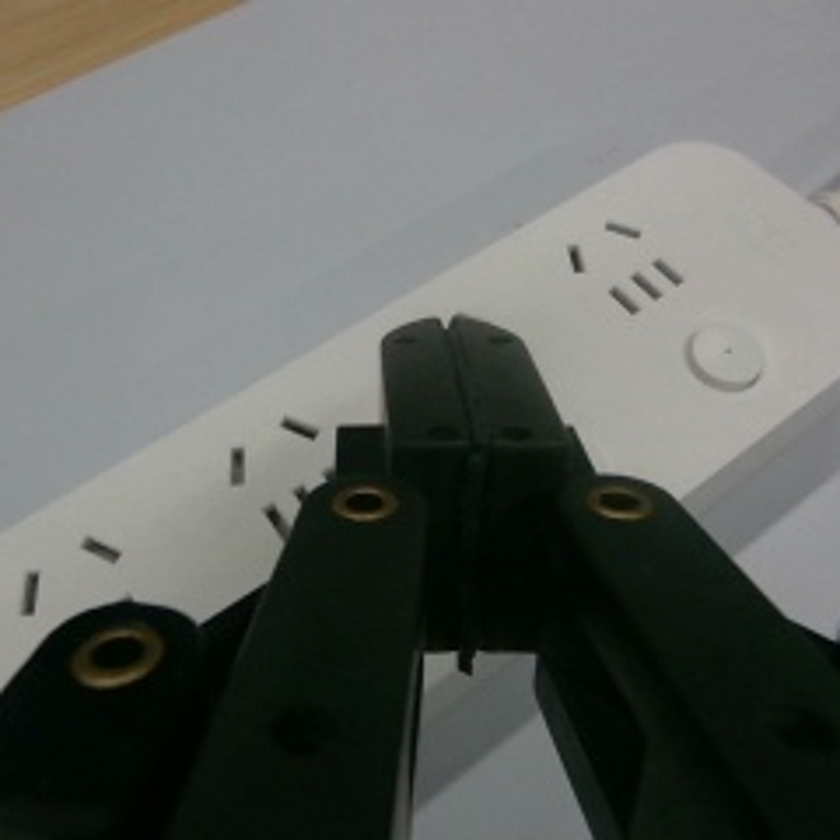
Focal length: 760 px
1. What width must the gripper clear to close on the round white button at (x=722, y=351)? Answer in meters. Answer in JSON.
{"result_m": 0.015}
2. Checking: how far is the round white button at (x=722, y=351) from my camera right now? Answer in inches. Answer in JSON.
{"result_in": 5.9}
